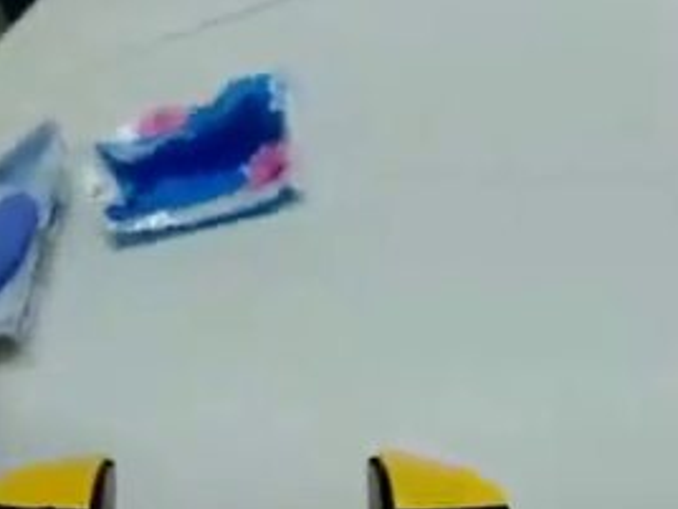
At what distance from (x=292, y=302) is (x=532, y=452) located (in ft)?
0.401

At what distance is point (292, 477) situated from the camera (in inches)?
7.39

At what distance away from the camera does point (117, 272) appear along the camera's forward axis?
29.2 cm

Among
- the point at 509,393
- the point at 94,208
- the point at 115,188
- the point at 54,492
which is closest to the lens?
the point at 54,492

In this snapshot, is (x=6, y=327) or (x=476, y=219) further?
(x=6, y=327)

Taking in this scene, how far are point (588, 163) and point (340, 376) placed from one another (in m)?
0.142

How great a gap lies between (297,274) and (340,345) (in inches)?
1.79

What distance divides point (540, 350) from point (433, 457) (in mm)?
53

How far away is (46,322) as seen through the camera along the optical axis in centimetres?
28.8

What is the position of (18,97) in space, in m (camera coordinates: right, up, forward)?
(-0.395, 0.197, 0.564)

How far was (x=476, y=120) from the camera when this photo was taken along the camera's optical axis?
0.856 feet

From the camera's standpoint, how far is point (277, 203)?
27.5cm

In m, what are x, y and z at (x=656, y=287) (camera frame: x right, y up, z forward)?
(0.123, -0.014, 0.179)

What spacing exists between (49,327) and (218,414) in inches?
5.61

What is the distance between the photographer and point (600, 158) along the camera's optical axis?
0.221 meters

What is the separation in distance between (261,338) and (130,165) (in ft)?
0.501

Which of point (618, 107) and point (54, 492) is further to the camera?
point (618, 107)

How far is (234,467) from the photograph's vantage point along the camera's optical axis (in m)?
0.198

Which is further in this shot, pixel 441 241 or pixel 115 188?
pixel 115 188

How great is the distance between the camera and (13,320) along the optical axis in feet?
0.927

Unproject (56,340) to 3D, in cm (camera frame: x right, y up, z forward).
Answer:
(-16.0, -5.2, 27.6)

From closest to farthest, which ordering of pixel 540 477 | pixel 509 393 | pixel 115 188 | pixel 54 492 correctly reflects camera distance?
1. pixel 54 492
2. pixel 540 477
3. pixel 509 393
4. pixel 115 188

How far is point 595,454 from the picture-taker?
0.155m
